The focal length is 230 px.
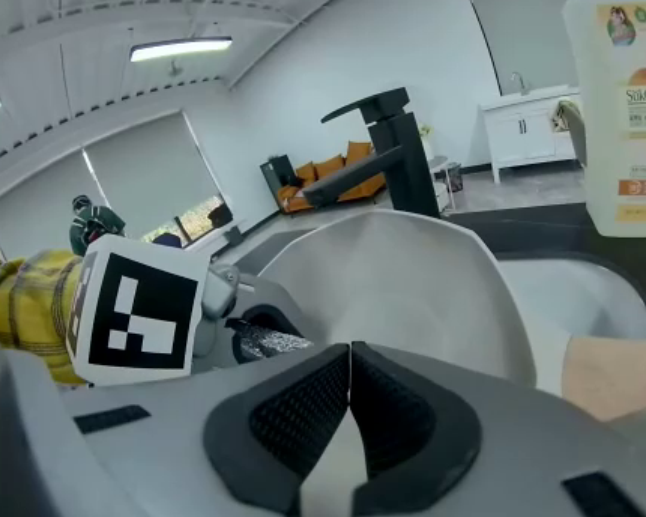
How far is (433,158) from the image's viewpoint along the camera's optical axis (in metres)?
1.794

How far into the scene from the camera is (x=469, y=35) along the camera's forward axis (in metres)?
1.372

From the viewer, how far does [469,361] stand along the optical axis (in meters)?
0.169

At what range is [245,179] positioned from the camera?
3922mm

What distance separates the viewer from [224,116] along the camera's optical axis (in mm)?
3482

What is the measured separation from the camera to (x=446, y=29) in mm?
1452

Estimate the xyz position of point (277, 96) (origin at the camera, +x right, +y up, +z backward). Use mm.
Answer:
(-805, 2556, -3114)

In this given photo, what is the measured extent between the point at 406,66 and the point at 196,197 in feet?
11.959

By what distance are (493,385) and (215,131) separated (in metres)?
4.512

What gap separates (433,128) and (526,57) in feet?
4.318

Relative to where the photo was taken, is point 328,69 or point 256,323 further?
point 328,69

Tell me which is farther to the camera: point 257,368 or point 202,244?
point 202,244

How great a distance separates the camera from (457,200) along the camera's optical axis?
6.082 feet

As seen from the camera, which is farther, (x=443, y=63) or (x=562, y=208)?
(x=443, y=63)

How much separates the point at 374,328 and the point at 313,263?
114 mm

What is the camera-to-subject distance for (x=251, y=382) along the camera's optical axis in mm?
74

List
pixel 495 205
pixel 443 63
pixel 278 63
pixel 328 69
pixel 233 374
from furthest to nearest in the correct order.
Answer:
pixel 278 63 > pixel 328 69 > pixel 443 63 > pixel 495 205 > pixel 233 374

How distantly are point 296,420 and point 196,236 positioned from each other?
4176 millimetres

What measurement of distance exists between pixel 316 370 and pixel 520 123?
252.3 centimetres

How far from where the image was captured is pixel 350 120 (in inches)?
107.35

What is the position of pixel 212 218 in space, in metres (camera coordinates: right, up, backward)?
(-1.876, 0.637, -3.668)

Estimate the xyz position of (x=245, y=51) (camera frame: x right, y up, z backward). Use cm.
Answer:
(-130.5, 310.5, -262.9)

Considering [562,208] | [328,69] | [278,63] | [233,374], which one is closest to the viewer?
[233,374]
